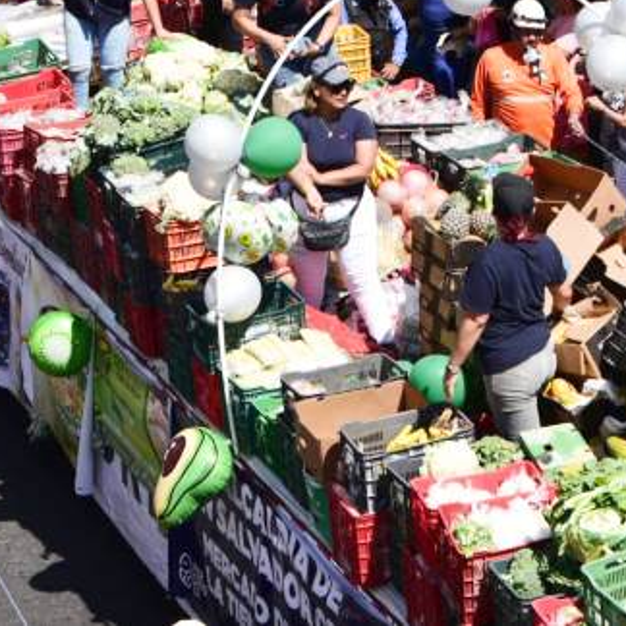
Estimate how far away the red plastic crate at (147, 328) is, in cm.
1070.3
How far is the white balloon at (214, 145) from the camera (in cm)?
968.0
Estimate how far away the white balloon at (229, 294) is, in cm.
975.8
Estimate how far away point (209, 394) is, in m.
10.062
